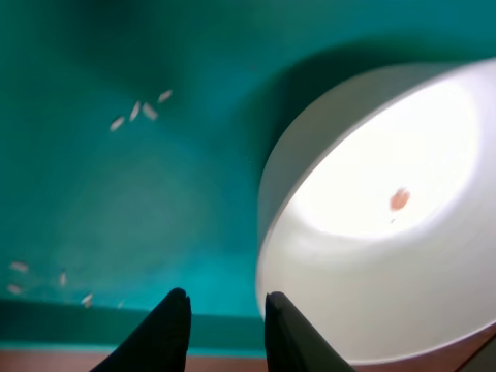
[INFO] planar gripper move to the small white bowl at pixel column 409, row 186: 0.080m right, 0.008m up
[INFO] forward gripper travel left to the small white bowl: 0.060m
